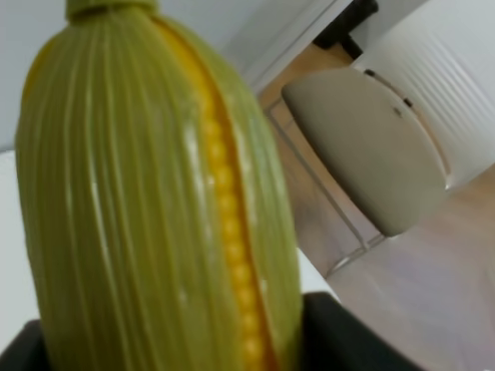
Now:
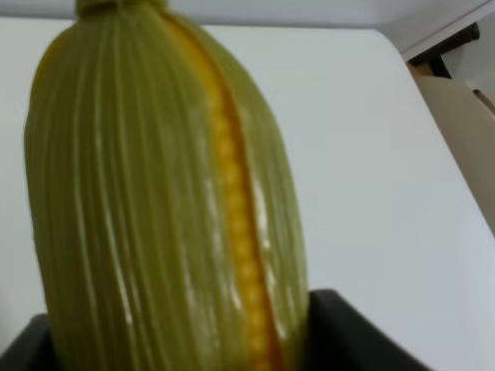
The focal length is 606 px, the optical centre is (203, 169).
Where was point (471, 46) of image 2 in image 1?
[373, 19]
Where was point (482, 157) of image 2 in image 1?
[382, 131]
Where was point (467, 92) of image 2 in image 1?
[357, 74]
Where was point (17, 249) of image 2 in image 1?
out of view
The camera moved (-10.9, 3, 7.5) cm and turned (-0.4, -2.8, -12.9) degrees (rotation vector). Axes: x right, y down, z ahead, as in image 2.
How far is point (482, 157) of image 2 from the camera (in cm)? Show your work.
Same point in image 1: (382, 131)
Lens distortion: small
Without the rotation = (382, 131) rotated by (0.4, 2.8, 12.9) degrees = (419, 171)
Shift in x = 419 - 482 = -63 px
Pixels from centre = 419 - 203 = 216 px
Depth = (focal length × move right - pixels from centre × move ahead) / shift = (606 × (-10.9) - 216 × 7.5) / (-63) = (-6605.4 - 1620) / (-63) = -8225.4 / (-63) = 130.6 cm
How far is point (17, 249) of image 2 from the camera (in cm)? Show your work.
Same point in image 1: out of view, so can't triangulate
Estimated depth ≈ 24.7 cm
